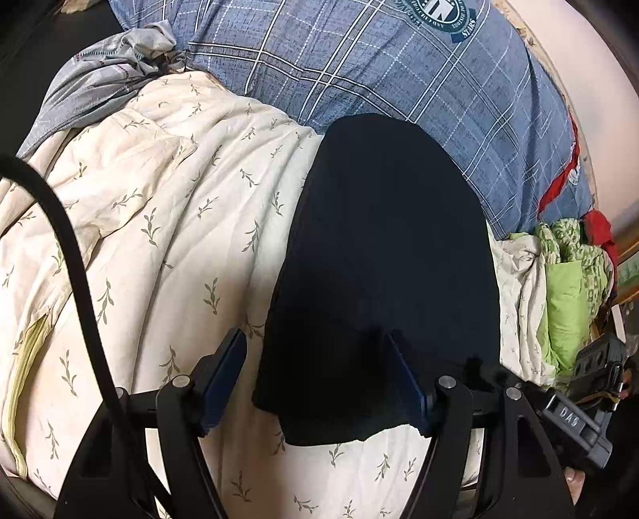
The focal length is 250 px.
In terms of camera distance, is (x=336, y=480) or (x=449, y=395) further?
(x=336, y=480)

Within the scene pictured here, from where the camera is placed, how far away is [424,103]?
293 millimetres

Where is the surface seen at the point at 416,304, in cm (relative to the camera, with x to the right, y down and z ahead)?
(7.5, 2.7, 17.4)

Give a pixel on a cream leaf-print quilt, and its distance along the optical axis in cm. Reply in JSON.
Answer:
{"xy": [168, 240], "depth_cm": 15.0}

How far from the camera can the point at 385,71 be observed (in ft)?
0.85

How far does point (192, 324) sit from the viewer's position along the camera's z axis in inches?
5.71

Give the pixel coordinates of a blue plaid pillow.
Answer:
[399,60]

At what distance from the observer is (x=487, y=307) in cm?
21.6

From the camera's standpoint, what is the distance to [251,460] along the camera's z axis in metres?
0.13

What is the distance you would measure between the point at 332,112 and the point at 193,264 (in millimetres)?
289

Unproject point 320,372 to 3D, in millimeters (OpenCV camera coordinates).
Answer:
(2, 59, 133)

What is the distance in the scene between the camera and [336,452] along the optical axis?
158 millimetres

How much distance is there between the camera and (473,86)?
26.3 cm

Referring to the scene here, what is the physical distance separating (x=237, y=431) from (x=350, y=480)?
112 millimetres

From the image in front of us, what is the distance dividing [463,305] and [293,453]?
0.626 ft

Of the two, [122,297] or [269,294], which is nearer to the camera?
[122,297]

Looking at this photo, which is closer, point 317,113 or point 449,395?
point 449,395

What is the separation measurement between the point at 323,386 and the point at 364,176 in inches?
6.43

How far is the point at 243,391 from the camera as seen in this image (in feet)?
0.48
